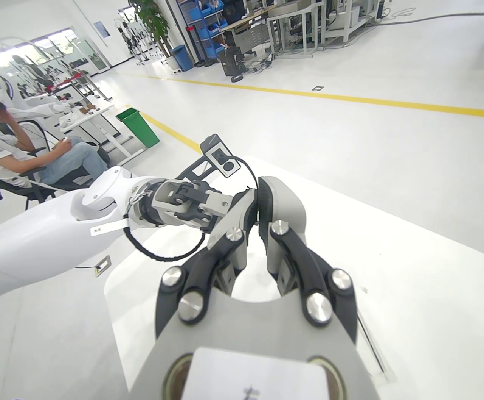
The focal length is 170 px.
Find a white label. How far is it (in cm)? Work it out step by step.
Pixel: (219, 374)
Endpoints: (188, 373), (325, 373)
Size in the image = 325 - 188 = 137 px
Physical size ≈ 3.5 cm
Depth = focal length · physical size / size in the image = 170 · 3.5 / 137 = 4.3 cm
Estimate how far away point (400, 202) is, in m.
1.073
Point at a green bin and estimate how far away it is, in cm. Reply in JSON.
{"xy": [130, 117], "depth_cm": 217.8}
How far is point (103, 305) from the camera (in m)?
1.203
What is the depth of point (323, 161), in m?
1.462
